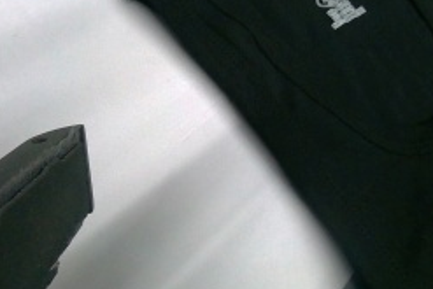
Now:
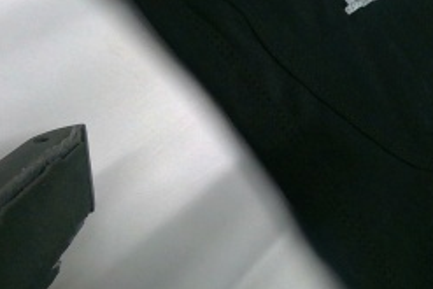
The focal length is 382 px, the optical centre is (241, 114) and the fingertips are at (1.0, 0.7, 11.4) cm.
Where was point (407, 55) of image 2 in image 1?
[383, 62]
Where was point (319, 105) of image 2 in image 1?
[311, 102]
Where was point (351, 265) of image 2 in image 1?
[335, 223]
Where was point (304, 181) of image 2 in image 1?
[299, 160]
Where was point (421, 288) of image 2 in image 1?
[391, 242]
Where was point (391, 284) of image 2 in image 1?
[367, 239]
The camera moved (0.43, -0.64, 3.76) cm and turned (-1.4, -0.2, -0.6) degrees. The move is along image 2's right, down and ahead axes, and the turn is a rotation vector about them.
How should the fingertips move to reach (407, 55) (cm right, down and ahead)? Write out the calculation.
Match in image 1: (383, 62)
Lens distortion: small
Without the rotation = (383, 62) rotated by (1.4, 0.2, 0.6) degrees = (386, 54)
Disparity in x = 386 - 407 = -21 px
Pixels from centre = 386 - 241 = 145 px
Depth = (focal length × move right - pixels from centre × move ahead) / disparity = (382 × 0.43 - 145 × 3.76) / (-21) = (164.26 - 545.2) / (-21) = -380.94 / (-21) = 18.1 cm
Right of the camera = (x - centre x) × depth / focal length = (407 - 241) × 18.1 / 382 = 7.9 cm
Down from the camera = (y - centre y) × depth / focal length = (55 - 114) × 18.1 / 382 = -2.8 cm
From the fingertips = (right, down, depth) - fingertips = (7.9, -2.8, 18.1) - (1.0, 0.7, 11.4) = (6.9, -3.5, 6.7) cm
Would closing now pinch that exact spot? no
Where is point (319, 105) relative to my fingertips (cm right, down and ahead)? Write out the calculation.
Match in image 1: (311, 102)
Lens distortion: small
Without the rotation = (311, 102) rotated by (1.4, 0.2, 0.6) degrees = (313, 93)
Disparity in y = 93 - 105 = -12 px
Pixels from centre = 93 - 114 = -21 px
Depth = (focal length × move down - pixels from centre × move ahead) / disparity = (382 × (-0.64) - (-21) × 3.76) / (-12) = (-244.48 - (-78.96)) / (-12) = -165.52 / (-12) = 13.8 cm
Right of the camera = (x - centre x) × depth / focal length = (319 - 241) × 13.8 / 382 = 2.8 cm
Down from the camera = (y - centre y) × depth / focal length = (105 - 114) × 13.8 / 382 = -0.3 cm
From the fingertips = (right, down, depth) - fingertips = (2.8, -0.3, 13.8) - (1.0, 0.7, 11.4) = (1.8, -1.0, 2.4) cm
Would closing now pinch that exact spot? no
